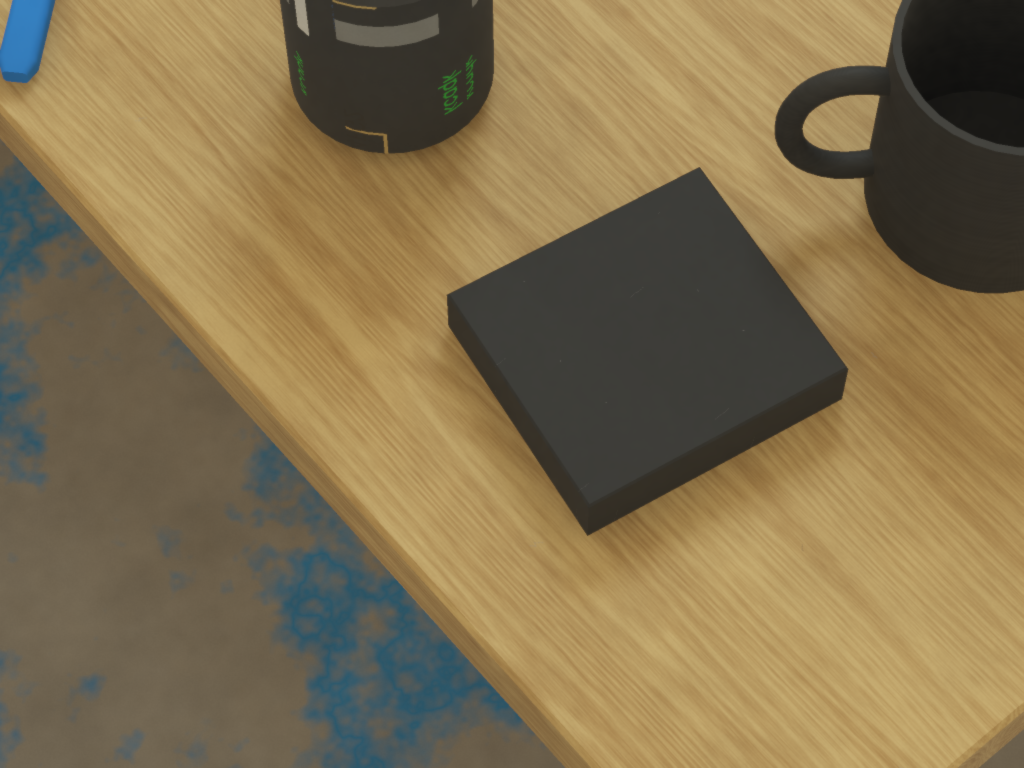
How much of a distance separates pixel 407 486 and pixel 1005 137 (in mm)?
258

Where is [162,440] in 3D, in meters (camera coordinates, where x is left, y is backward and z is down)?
(0.211, -1.665, 0.034)

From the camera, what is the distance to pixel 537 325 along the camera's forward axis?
37.45 inches

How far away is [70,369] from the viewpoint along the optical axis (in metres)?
1.689

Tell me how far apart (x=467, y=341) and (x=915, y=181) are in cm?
16.4

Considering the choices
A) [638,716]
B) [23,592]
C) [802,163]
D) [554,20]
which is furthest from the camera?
[23,592]

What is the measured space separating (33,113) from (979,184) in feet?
1.149

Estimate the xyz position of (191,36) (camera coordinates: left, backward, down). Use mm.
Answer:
(121, -1039, -131)

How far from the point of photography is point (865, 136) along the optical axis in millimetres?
1016

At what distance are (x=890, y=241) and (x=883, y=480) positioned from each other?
0.094 m

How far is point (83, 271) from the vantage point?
5.650 feet

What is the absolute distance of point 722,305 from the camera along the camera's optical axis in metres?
0.955

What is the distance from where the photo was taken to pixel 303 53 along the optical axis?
0.974 meters

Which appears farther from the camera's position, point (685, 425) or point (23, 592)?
point (23, 592)

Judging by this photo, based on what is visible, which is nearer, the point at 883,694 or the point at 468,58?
the point at 883,694

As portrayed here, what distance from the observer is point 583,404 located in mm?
937

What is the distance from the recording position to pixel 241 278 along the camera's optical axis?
3.242 ft
